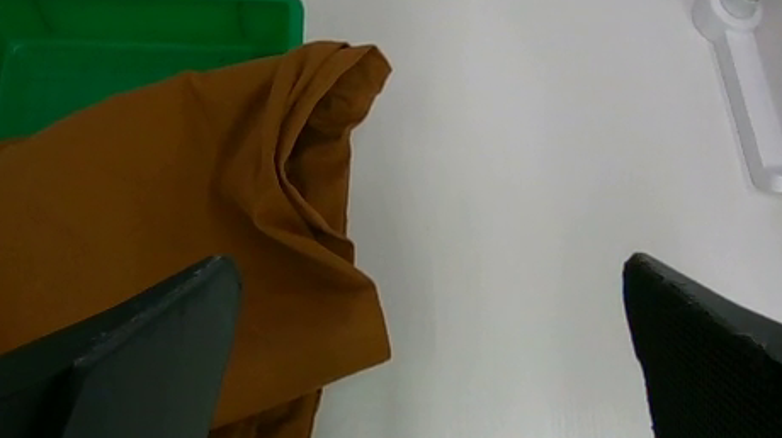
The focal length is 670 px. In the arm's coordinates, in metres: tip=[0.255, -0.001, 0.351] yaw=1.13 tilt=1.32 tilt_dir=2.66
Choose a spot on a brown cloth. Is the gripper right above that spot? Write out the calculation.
Brown cloth: at (58, 223)
Where the gripper would land: (361, 424)
Offset right in the image ≈ -0.179 m
Offset up in the image ≈ 0.093 m
Image right, in the arm's axes = (cos(yaw), sin(yaw)) = (cos(1.13), sin(1.13)) = (0.427, 0.904)
Image up, in the arm's axes = (-sin(yaw), cos(yaw)) = (-0.904, 0.427)
Move = offset right · image right + offset up · image up = -0.179 · (0.427, 0.904) + 0.093 · (-0.904, 0.427) = (-0.161, -0.122) m
Goal = tip + move = (0.255, -0.001) + (-0.161, -0.122) = (0.094, -0.123) m
Distance to move = √((-0.161)² + (-0.122)²) = 0.202 m
Lined up (within 0.02 m)? 0.202 ≥ 0.02, so no
